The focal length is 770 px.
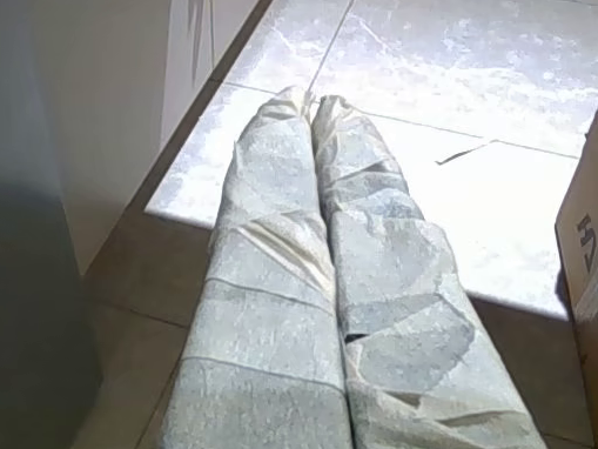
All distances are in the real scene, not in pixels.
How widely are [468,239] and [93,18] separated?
2.417ft

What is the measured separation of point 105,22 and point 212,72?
56.9 cm

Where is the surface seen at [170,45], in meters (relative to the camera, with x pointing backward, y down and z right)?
(-1.307, -0.312, -0.225)

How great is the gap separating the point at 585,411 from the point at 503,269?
26.7cm

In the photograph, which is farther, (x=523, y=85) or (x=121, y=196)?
(x=523, y=85)

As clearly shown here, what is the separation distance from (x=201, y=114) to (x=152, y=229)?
34.4cm

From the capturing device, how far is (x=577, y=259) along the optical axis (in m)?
1.242

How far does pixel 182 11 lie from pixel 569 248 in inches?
30.05

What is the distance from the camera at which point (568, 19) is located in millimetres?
1935

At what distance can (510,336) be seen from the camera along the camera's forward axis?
3.985 feet

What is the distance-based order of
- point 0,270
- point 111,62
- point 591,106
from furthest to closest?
point 591,106 → point 111,62 → point 0,270

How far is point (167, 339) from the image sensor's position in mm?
1176

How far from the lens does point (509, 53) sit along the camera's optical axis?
180.5 centimetres

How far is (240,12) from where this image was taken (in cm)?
169.5

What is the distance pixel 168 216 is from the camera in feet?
4.458

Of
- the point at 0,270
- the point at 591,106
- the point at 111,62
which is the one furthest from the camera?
the point at 591,106

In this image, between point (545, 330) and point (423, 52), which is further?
point (423, 52)

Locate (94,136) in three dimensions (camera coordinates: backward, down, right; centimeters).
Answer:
(-108.7, -12.7, -29.7)

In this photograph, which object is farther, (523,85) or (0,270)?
(523,85)

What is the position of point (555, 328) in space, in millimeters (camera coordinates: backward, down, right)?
(-1232, 156, 388)

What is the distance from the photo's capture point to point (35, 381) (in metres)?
0.868

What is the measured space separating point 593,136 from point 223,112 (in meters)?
0.721

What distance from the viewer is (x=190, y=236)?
52.28 inches
